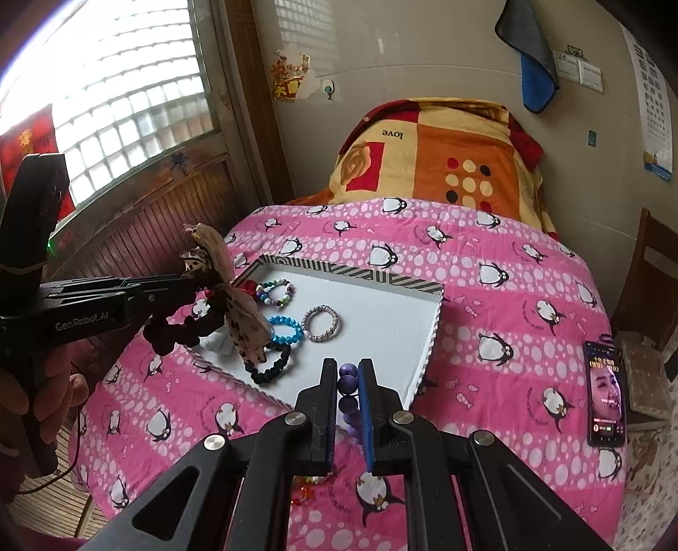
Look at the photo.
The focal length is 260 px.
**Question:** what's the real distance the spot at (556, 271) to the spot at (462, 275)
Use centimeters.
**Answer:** 18.5 cm

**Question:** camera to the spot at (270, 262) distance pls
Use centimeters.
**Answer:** 47.8 cm

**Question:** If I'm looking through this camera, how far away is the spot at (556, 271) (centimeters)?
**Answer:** 33.9 cm

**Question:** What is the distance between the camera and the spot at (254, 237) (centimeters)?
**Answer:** 57.2 cm

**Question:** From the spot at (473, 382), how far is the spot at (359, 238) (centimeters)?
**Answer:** 33.0 cm

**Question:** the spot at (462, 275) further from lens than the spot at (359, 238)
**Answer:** no

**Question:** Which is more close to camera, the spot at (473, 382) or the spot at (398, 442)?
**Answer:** the spot at (398, 442)

